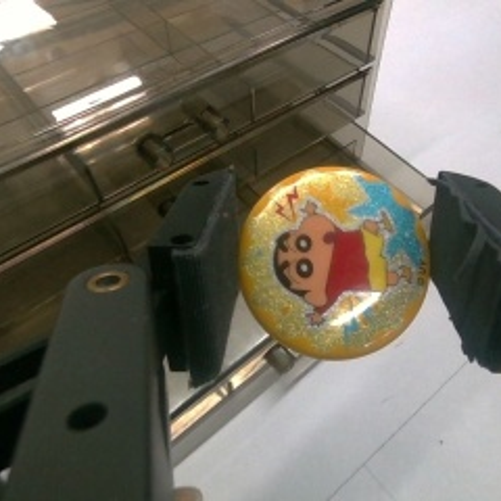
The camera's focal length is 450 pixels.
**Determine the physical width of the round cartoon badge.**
4.5 centimetres

